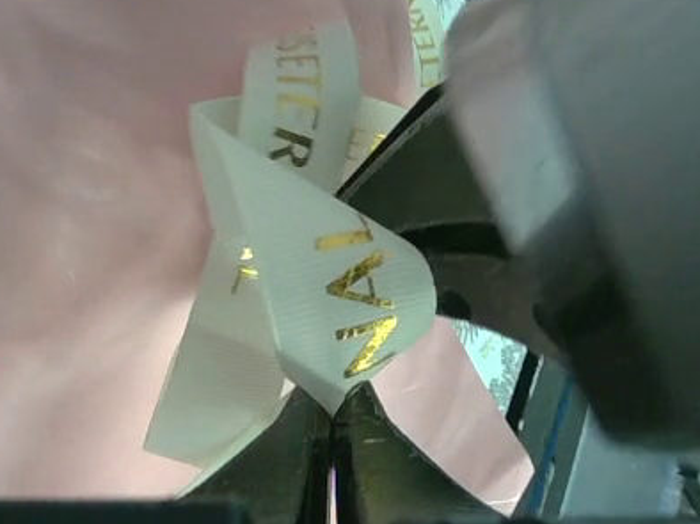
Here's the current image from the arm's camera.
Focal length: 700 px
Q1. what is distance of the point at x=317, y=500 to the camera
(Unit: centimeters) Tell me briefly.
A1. Close to 7.7cm.

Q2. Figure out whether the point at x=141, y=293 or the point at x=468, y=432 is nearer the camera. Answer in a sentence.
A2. The point at x=141, y=293 sits closer.

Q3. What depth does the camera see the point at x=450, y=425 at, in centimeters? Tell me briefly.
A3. Maybe 26.0cm.

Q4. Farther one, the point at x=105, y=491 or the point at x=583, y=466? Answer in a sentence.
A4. The point at x=583, y=466 is more distant.

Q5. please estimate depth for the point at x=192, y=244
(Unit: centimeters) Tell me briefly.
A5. About 18.8cm.

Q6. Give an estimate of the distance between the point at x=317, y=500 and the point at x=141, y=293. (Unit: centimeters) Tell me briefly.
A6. Roughly 12.0cm.

